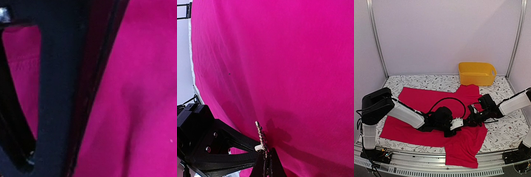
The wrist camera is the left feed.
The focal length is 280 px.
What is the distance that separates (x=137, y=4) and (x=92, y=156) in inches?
2.79

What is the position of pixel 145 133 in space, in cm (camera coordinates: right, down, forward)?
(2.1, 1.7, 10.2)

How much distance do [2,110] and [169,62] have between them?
0.226 ft

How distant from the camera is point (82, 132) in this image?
0.08 metres

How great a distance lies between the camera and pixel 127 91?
11.5 cm

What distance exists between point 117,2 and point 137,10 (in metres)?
0.06

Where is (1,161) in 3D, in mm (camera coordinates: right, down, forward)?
(-28, 23, 85)

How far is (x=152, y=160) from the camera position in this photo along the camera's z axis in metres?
0.10

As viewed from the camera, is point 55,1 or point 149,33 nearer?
point 55,1

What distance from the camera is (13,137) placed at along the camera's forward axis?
0.09m

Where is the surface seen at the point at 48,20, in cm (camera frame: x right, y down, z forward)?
(-0.8, -1.4, 5.5)

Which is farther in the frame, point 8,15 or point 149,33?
point 149,33

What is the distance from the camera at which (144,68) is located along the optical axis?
0.384 ft

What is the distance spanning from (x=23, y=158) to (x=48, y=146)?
1.8 centimetres

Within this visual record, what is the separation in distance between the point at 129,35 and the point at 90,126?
45 mm

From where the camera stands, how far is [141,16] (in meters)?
0.12

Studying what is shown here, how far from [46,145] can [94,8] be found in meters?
0.04

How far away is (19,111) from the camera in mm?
96

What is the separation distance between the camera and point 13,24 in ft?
0.19

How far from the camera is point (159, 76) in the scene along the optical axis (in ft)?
0.37
